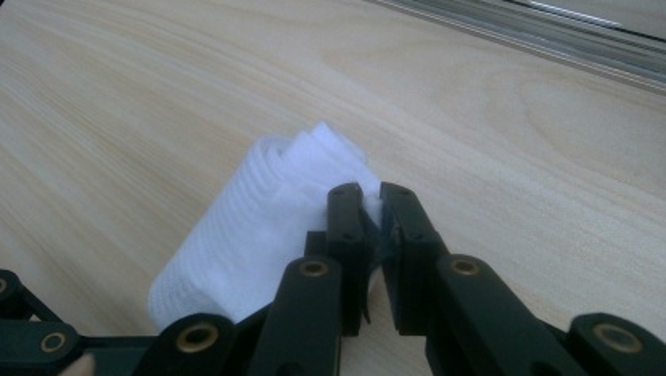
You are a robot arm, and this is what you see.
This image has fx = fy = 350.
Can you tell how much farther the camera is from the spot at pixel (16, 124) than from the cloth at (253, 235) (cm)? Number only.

13.2

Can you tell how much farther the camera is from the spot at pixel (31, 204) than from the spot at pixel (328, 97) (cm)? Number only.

4.4

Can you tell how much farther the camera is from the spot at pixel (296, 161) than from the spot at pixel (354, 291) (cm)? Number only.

2.1

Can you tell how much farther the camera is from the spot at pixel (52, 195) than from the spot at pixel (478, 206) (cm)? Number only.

7.2

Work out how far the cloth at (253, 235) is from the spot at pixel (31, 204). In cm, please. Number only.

19.1

